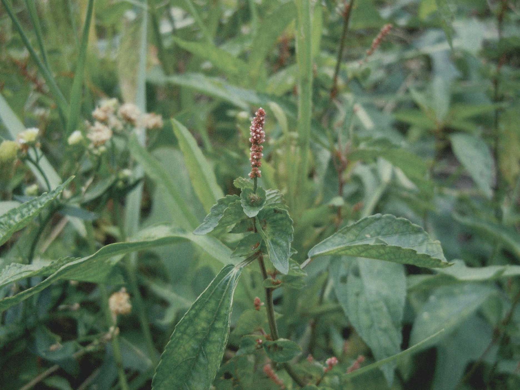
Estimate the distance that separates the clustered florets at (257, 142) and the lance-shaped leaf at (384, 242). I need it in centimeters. 7.0 cm
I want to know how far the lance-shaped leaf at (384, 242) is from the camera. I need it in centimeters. 24.6 cm
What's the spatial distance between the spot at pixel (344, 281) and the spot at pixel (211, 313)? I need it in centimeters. 9.8 cm
